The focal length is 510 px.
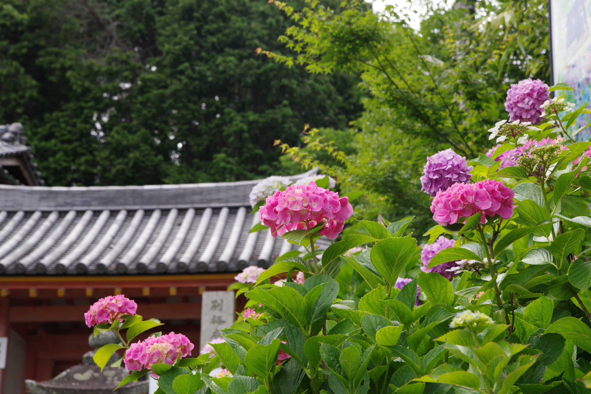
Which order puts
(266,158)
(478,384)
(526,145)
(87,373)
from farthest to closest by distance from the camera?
(266,158) → (87,373) → (526,145) → (478,384)

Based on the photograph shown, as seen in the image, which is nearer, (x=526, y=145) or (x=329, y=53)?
(x=526, y=145)

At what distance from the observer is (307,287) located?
2.69 ft

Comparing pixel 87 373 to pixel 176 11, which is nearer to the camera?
pixel 87 373

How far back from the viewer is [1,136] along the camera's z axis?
372 inches

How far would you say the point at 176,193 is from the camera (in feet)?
20.6

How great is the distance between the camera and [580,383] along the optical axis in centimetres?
75

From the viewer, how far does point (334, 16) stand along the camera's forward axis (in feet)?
15.5

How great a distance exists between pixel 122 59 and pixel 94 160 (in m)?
3.07

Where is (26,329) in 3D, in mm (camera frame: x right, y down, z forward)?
(-2876, 1418, 5535)

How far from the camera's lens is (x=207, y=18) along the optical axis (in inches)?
591

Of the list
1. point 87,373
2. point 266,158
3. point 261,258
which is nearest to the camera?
point 87,373

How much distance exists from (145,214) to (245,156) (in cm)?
703

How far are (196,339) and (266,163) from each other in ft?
26.2

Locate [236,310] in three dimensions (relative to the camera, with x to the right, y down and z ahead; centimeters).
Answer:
(-57, 110, 498)

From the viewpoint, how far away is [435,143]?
177 inches

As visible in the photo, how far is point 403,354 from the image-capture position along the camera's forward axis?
0.71 metres

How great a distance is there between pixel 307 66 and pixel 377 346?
443cm

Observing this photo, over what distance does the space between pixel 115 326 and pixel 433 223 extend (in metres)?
3.42

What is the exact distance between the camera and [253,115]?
13.5m

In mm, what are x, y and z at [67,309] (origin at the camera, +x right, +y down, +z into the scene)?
(-2289, 1129, 5198)

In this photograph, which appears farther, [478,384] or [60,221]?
[60,221]

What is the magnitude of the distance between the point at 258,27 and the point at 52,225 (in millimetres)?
10073
